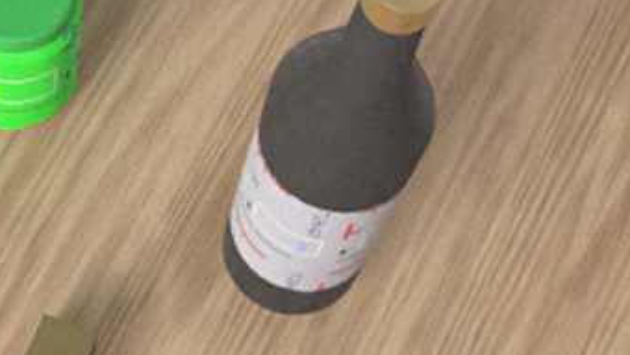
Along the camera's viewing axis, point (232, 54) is 100.6 cm out.
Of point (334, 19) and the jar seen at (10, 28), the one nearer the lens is the jar seen at (10, 28).
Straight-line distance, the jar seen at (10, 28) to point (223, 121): 15.5 cm.
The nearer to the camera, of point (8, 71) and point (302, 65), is point (302, 65).
